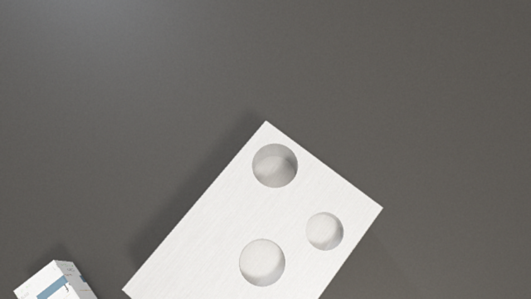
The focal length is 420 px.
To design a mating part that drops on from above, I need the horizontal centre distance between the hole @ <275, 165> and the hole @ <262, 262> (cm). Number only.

5.6

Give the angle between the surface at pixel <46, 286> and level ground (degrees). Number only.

0

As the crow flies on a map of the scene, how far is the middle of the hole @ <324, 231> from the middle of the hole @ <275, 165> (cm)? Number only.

4.7

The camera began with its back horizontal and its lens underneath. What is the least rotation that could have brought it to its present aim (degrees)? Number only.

17

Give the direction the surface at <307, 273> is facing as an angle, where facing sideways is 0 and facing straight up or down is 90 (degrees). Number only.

90

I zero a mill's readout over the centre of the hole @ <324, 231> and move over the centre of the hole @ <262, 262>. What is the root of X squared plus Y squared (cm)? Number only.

3.9

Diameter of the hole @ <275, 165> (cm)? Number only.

2.7

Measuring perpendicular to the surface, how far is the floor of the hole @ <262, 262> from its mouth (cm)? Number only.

1.1

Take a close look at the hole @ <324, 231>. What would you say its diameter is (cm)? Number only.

2.2

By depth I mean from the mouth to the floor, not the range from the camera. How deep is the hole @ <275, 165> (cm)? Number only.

2.7

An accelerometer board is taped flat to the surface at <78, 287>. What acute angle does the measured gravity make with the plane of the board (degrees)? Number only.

0

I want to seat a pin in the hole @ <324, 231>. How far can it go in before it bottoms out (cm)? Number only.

1.0

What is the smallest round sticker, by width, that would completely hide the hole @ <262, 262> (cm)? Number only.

2.6

